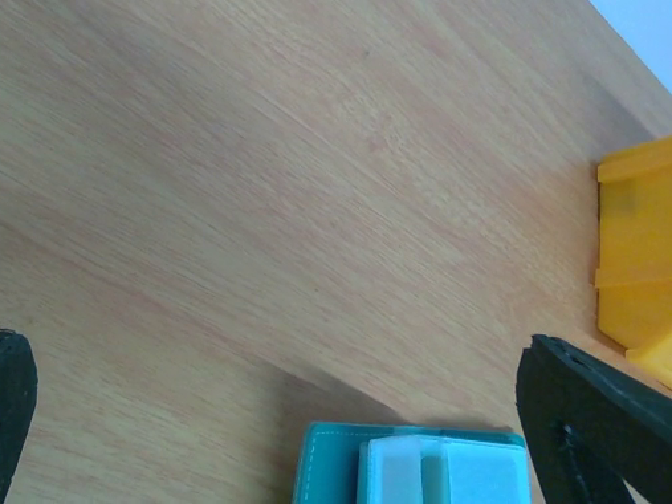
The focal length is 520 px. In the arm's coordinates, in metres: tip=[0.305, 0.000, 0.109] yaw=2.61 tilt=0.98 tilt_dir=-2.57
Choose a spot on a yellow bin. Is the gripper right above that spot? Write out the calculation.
Yellow bin: at (650, 272)
Where the gripper would land: (109, 374)
Error right in the picture: about 0.317 m
Error up in the picture: about 0.067 m
Picture right, in the arm's axes = (cos(yaw), sin(yaw)) = (cos(2.61), sin(2.61)) = (-0.862, 0.507)
Picture up, in the arm's axes = (-sin(yaw), cos(yaw)) = (-0.507, -0.862)
Move = error right * picture right + error up * picture up = 0.317 * (-0.862, 0.507) + 0.067 * (-0.507, -0.862) = (-0.307, 0.103) m
Target = tip + move = (0.305, 0.000) + (-0.307, 0.103) = (-0.002, 0.103) m
Length of the move = sqrt((-0.307)^2 + 0.103^2) = 0.324 m
Lined up (within 0.02 m)? 0.324 >= 0.02, so no
